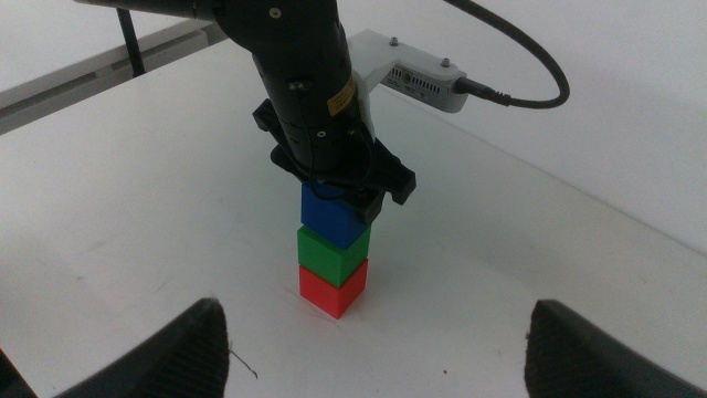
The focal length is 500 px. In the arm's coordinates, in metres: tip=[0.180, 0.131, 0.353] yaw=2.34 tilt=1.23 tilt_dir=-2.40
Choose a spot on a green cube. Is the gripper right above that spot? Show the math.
Green cube: pixel (333, 261)
Where the gripper would land: below the image
Gap right in the image ≈ -0.008 m
Gap up in the image ≈ 0.245 m
Image right, in the arm's axes = (cos(yaw), sin(yaw)) = (cos(2.34), sin(2.34)) = (-0.696, 0.718)
Image up, in the arm's axes = (-sin(yaw), cos(yaw)) = (-0.718, -0.696)
Move = gap right × image right + gap up × image up = -0.008 × (-0.696, 0.718) + 0.245 × (-0.718, -0.696) = (-0.170, -0.176) m
Target = tip + move = (0.180, 0.131) + (-0.170, -0.176) = (0.010, -0.045) m
Length of the move = √((-0.170)² + (-0.176)²) = 0.245 m
Lined up (within 0.02 m)? 0.245 ≥ 0.02, so no
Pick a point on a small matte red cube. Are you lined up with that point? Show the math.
Small matte red cube: pixel (333, 299)
Where the gripper would land: below the image
Gap right in the image ≈ -0.007 m
Gap up in the image ≈ 0.246 m
Image right, in the arm's axes = (cos(yaw), sin(yaw)) = (cos(2.34), sin(2.34)) = (-0.696, 0.718)
Image up, in the arm's axes = (-sin(yaw), cos(yaw)) = (-0.718, -0.696)
Move = gap right × image right + gap up × image up = -0.007 × (-0.696, 0.718) + 0.246 × (-0.718, -0.696) = (-0.172, -0.176) m
Target = tip + move = (0.180, 0.131) + (-0.172, -0.176) = (0.008, -0.045) m
Length of the move = √((-0.172)² + (-0.176)²) = 0.246 m
Lined up (within 0.02 m)? 0.246 ≥ 0.02, so no
